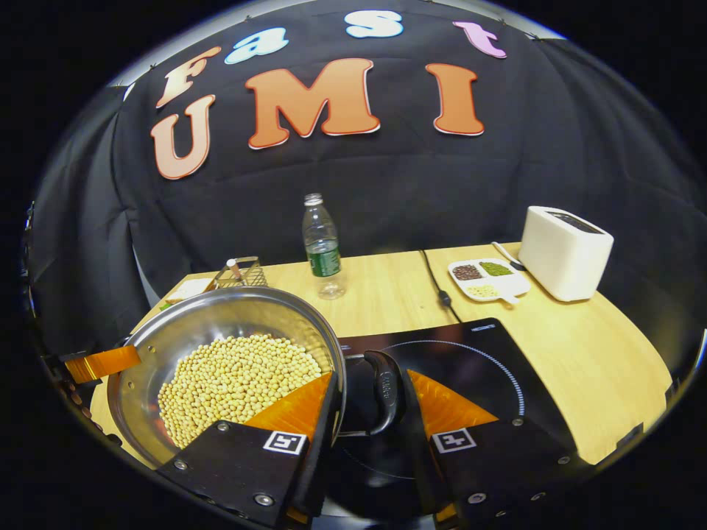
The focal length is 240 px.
[request] the depth at the point at x=453, y=241? In inches, please. Round it. Leave out the unit.
[reply] 28
[request] Is the point at x=479, y=246 set back farther from the camera than the point at x=391, y=394?
[reply] yep
[request] Depth reading at the point at x=370, y=146? In inches, please. Round it. Leave out the unit.
[reply] 22
[request] how far away is the point at x=370, y=146 from the point at x=247, y=170
In inches, please. Round it. Leave out the unit.
[reply] 14
[request] Which one's further back, the point at x=495, y=333 or the point at x=247, y=170?
[reply] point at x=247, y=170
